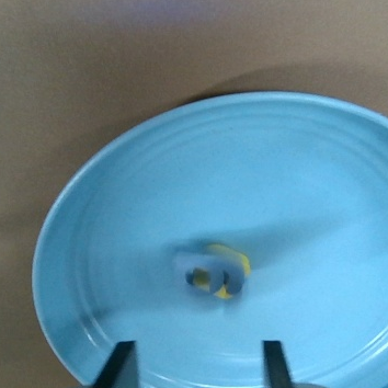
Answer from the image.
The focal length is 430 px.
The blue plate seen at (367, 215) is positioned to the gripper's right.
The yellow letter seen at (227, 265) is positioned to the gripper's right.
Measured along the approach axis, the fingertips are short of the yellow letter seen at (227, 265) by 3.7 cm.
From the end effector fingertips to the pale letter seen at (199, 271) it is 4.7 cm.
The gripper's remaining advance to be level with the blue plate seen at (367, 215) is 3.6 cm.
